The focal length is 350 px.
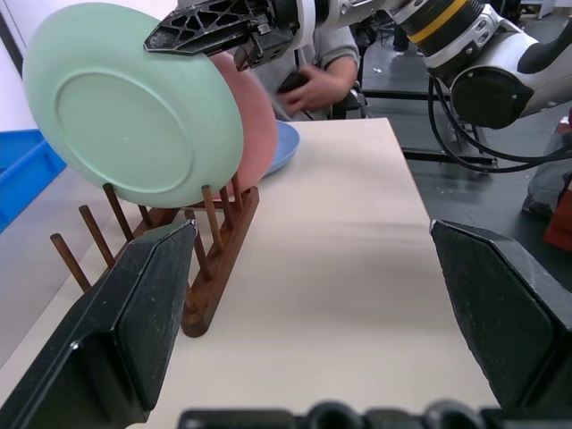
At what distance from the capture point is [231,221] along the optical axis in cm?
39.1

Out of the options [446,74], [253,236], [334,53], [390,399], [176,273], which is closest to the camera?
[176,273]

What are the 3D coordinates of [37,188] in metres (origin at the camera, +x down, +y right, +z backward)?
(-0.041, -0.364, -0.509)

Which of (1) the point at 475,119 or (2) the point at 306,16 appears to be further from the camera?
(1) the point at 475,119

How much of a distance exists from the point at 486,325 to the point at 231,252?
0.307 meters

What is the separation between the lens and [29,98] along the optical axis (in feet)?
0.919

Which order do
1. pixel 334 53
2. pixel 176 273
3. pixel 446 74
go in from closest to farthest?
1. pixel 176 273
2. pixel 446 74
3. pixel 334 53

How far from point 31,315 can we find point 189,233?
0.330 metres

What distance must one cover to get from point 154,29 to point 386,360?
29.1 cm

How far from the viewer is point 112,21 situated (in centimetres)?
23.3

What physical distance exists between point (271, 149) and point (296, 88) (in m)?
0.479

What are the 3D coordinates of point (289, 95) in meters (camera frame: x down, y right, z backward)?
(-0.273, 0.007, -0.796)

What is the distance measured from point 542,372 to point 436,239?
0.042 m

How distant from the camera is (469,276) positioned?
8.3 cm

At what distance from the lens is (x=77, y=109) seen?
0.277 metres

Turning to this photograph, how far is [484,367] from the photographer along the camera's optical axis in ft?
0.252

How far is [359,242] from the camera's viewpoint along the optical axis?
380 mm

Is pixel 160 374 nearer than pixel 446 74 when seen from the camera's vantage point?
Yes

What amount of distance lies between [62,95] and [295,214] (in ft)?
0.854

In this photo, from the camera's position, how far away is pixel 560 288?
2.55 inches

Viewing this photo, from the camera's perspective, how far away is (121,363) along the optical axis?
0.202 feet

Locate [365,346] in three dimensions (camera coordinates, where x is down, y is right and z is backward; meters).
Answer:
(0.105, 0.063, -0.282)

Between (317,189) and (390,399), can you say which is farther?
(317,189)
